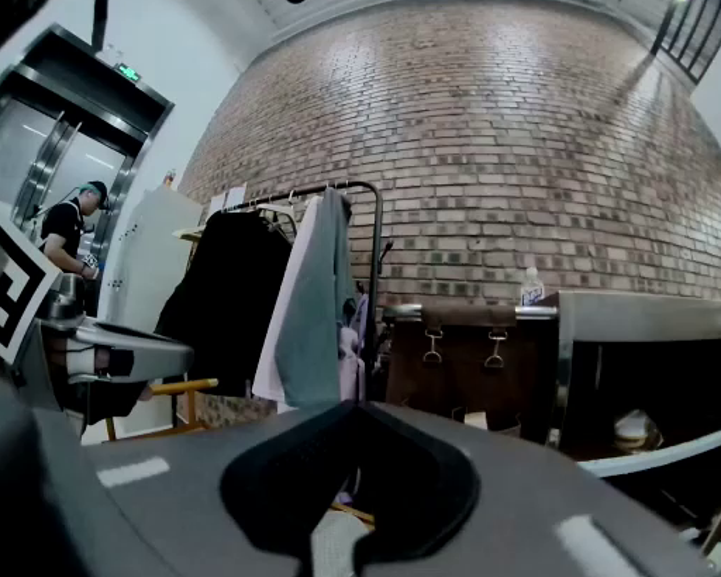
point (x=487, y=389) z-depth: 306 mm
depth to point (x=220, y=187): 1461 mm
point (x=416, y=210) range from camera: 859 mm
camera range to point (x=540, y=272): 646 mm
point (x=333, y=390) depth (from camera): 381 mm
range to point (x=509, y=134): 769 mm
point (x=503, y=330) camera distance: 292 mm
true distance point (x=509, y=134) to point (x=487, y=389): 1140 mm
